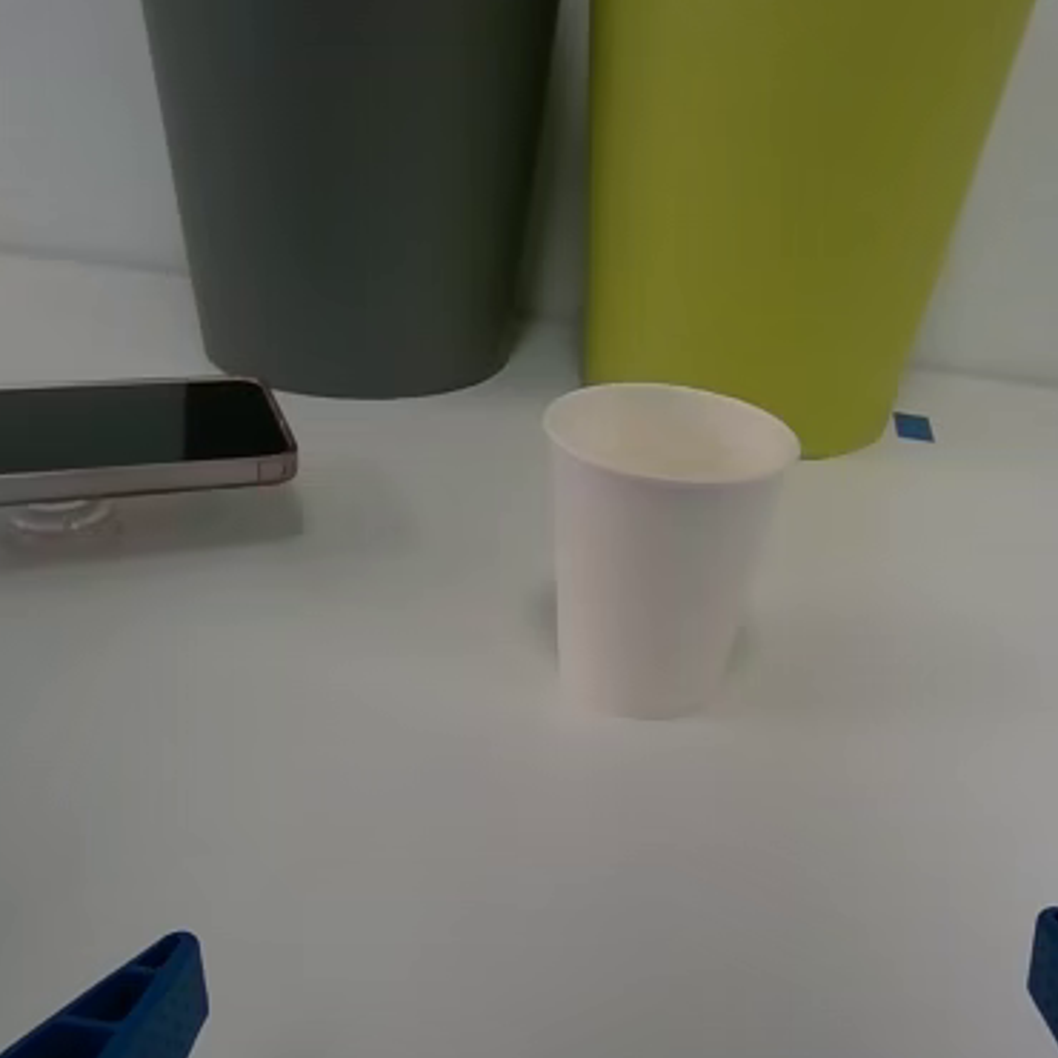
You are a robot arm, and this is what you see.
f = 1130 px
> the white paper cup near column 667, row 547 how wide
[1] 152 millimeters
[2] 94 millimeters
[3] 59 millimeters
[3] 59 millimeters
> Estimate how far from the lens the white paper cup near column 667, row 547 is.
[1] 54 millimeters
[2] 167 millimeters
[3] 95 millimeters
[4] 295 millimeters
[4] 295 millimeters
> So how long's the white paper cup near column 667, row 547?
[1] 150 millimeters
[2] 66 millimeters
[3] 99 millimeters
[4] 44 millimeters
[3] 99 millimeters
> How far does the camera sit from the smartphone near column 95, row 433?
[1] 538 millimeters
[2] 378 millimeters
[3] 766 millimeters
[2] 378 millimeters
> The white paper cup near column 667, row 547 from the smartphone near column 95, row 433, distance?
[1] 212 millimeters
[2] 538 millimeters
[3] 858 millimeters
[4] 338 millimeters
[1] 212 millimeters
